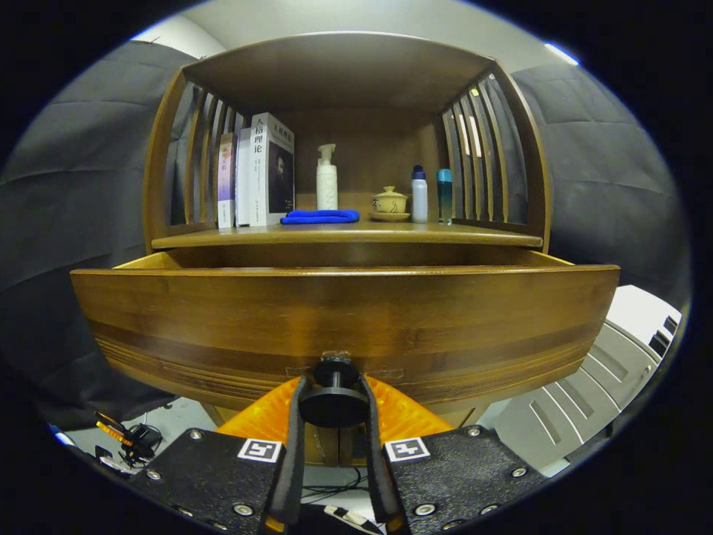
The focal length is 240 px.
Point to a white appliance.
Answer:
(600, 371)

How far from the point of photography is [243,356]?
13.1cm

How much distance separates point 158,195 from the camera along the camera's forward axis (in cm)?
23.9

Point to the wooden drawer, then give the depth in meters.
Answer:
[340,319], 0.128 meters

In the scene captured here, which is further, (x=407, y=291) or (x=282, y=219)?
(x=282, y=219)

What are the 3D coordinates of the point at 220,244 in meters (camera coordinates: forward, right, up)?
(0.248, -0.155, 0.033)

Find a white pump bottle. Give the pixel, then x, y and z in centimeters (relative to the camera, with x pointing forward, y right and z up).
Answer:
(325, 178), at (46.4, -5.9, 20.8)

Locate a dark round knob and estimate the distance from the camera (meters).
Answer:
(334, 404), 0.095 meters

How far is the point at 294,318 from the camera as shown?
0.415 feet

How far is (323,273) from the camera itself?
122mm

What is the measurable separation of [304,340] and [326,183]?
416 mm

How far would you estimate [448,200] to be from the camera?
501 mm

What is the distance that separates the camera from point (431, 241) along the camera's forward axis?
255mm

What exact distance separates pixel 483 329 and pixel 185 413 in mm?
1170

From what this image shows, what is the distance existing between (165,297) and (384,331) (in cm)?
13.9

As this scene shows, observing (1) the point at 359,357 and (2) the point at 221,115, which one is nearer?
(1) the point at 359,357

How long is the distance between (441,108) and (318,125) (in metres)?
0.334

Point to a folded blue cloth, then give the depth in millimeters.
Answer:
[320, 217], 432 millimeters

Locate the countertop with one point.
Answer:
[489,236]

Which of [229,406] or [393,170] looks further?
[393,170]

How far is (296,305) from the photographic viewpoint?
125 millimetres

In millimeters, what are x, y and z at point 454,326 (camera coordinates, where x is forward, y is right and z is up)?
(133, 59, -39)

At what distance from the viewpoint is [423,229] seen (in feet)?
0.974
